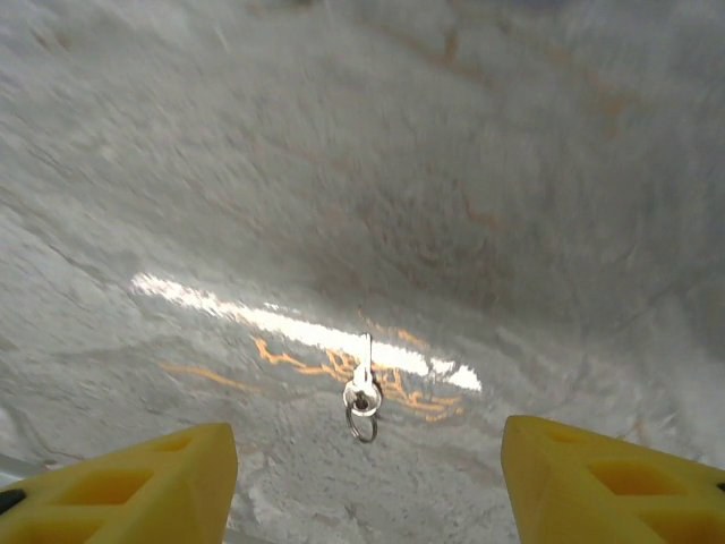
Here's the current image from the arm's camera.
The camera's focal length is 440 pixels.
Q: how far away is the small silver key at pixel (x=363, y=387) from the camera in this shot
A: Around 159 mm.
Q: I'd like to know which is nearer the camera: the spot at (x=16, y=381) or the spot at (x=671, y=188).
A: The spot at (x=671, y=188).
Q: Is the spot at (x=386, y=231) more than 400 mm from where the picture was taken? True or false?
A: False.
